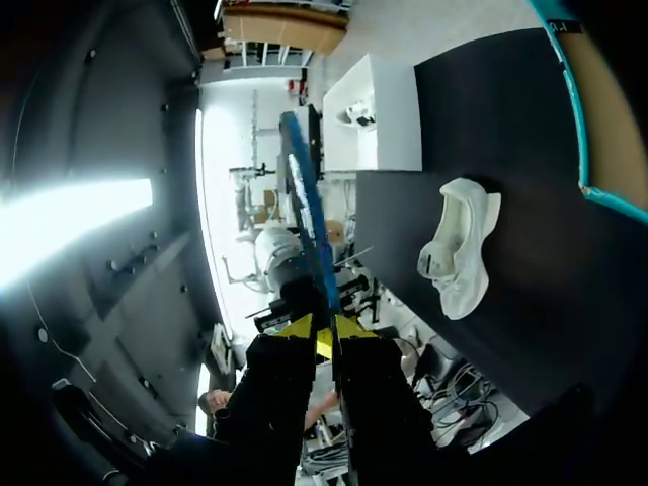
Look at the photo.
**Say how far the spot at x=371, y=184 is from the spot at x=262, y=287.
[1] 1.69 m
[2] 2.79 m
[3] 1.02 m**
1

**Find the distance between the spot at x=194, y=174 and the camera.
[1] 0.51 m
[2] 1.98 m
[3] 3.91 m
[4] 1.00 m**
3

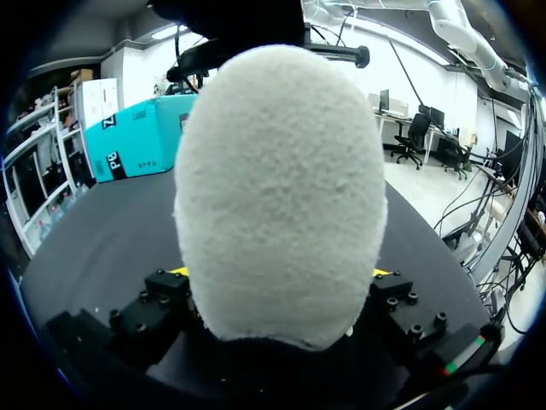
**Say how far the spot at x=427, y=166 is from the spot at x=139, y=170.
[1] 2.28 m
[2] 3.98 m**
2

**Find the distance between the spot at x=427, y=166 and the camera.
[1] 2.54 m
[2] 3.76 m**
1

